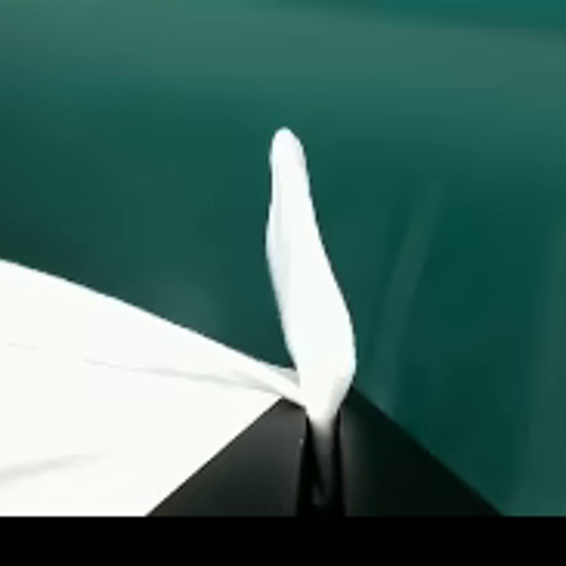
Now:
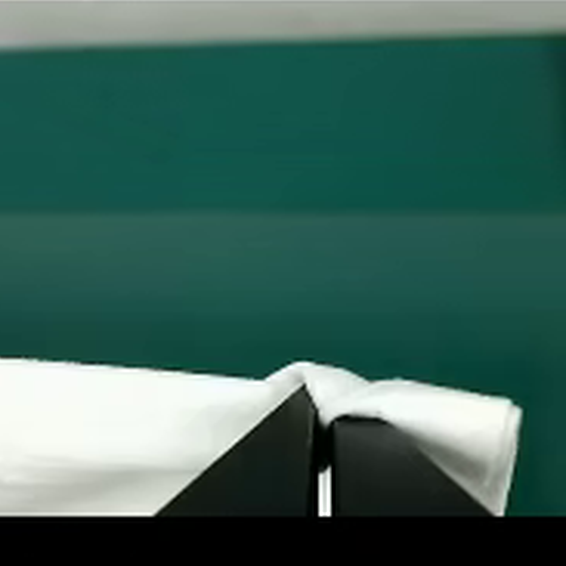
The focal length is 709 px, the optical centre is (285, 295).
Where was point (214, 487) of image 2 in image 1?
on the gripper
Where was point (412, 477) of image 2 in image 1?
on the gripper
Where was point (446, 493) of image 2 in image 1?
on the gripper
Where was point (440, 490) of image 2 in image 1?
on the gripper
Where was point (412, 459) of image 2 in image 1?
on the gripper
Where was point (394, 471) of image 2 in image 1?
on the gripper
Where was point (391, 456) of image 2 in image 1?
on the gripper
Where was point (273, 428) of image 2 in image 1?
on the gripper
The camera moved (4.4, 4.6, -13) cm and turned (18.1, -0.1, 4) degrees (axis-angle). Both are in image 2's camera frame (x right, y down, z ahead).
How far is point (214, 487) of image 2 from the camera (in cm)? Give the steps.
Same point in image 1: it moves with the camera, so can't triangulate
Estimated depth ≈ 11.1 cm
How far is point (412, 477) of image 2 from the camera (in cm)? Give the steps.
Same point in image 1: it moves with the camera, so can't triangulate
Estimated depth ≈ 11.3 cm
